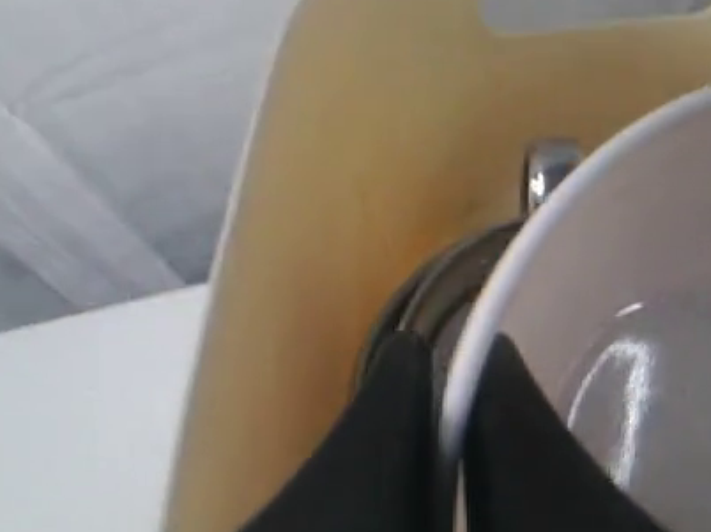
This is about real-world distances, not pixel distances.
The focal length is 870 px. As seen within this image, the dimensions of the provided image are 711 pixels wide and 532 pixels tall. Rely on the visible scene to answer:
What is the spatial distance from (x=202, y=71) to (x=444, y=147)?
0.396ft

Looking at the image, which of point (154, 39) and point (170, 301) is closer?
point (154, 39)

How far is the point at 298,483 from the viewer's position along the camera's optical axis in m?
0.083

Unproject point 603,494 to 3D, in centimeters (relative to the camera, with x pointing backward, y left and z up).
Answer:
(-7.9, -2.2, -2.0)

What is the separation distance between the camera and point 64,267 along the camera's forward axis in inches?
18.97

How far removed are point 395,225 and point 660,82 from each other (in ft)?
0.343

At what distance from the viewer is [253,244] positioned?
0.675ft

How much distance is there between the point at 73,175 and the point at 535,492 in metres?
0.371

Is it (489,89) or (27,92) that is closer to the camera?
(489,89)

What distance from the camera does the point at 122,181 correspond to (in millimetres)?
423

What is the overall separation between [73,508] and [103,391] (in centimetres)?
4.4

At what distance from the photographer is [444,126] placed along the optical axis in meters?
0.299

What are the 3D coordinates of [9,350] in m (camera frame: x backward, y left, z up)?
(-0.384, 0.141, -0.033)

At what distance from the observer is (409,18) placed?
0.257 metres

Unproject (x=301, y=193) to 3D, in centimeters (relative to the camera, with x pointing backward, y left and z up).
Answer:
(-23.4, 1.4, 1.9)

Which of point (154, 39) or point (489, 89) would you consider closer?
point (489, 89)

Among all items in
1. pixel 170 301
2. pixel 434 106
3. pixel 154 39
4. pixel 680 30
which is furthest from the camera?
pixel 170 301

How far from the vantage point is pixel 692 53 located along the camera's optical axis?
0.891 ft

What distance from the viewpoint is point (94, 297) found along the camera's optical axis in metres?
0.513

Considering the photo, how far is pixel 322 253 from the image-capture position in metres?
0.249

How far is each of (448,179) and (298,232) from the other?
10.3 cm

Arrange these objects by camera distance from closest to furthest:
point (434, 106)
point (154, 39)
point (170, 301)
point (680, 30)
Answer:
point (680, 30), point (434, 106), point (154, 39), point (170, 301)

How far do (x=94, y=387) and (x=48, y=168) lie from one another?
0.110 meters
